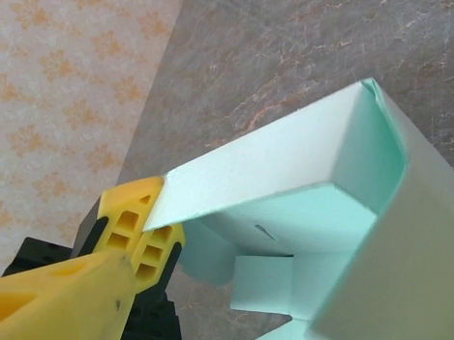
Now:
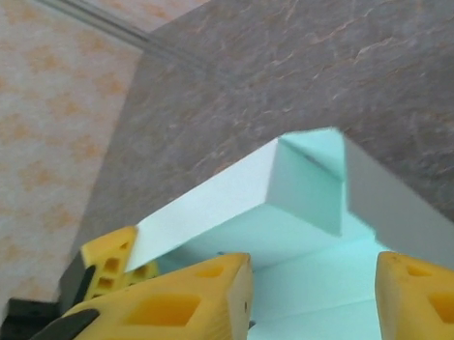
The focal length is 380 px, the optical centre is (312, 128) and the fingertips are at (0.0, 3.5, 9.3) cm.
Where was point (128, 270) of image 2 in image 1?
[146, 229]
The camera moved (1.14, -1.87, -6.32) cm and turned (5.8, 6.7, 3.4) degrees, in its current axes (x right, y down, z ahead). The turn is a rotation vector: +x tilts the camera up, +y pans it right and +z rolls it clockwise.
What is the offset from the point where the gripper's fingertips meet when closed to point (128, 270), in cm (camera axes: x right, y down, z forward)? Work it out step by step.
In image 1: (146, 229)
Lens distortion: small
With the camera's turn undone = (146, 229) rotated by (-5.8, -6.7, -3.4) degrees = (91, 291)
Parallax in x = 91 − 128 = -37 px
Pixels from centre = 91 − 312 = -221 px
Depth = (focal length × move right − pixels from centre × move ahead) ÷ parallax = (380 × 1.14 − (-221) × (-6.32)) ÷ (-37) = (433.2 − 1396.72) ÷ (-37) = -963.52 ÷ (-37) = 26.0 cm
Right of the camera ≈ -12.8 cm
Down from the camera ≈ 9.9 cm
Offset = (right, down, depth) − fingertips = (-12.8, 9.9, 26.0) − (0.0, 3.5, 9.3) = (-12.8, 6.4, 16.7) cm
Between the fingers? no
